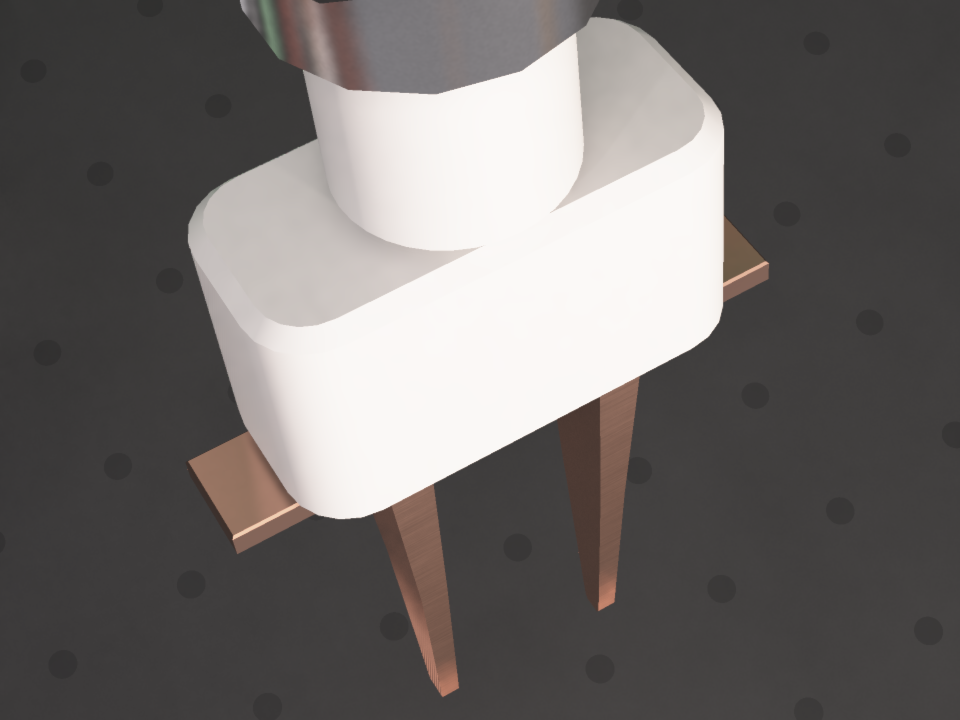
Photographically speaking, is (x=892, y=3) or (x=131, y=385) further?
(x=892, y=3)

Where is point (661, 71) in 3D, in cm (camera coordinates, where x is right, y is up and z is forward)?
(3.4, 5.3, 38.5)

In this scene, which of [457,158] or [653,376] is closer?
[457,158]

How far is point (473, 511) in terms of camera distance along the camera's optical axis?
27.19 inches

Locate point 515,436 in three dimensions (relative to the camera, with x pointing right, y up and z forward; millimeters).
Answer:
(7, -15, 401)

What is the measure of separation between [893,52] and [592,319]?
39.5cm

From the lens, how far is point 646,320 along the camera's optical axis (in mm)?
398

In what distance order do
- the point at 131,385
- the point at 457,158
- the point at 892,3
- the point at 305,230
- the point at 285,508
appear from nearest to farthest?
the point at 457,158 → the point at 305,230 → the point at 285,508 → the point at 131,385 → the point at 892,3

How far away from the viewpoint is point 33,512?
2.266 feet

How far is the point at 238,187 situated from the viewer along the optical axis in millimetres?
376

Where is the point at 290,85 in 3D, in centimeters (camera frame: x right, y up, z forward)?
(-6.8, 9.8, 74.3)

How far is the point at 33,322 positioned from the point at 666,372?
21.8cm

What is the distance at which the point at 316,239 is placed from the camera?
0.37 metres

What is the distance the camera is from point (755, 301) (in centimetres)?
71.5

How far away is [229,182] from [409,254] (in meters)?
0.04

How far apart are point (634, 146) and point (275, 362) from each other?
0.08 m

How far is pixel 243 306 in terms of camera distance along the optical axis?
360mm

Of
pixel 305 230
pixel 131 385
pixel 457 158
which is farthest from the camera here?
pixel 131 385

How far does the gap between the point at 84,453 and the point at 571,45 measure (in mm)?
392

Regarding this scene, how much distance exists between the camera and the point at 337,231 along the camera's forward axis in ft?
1.21

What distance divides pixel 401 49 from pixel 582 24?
31mm

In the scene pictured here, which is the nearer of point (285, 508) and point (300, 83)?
point (285, 508)

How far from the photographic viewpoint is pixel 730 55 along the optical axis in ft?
2.45
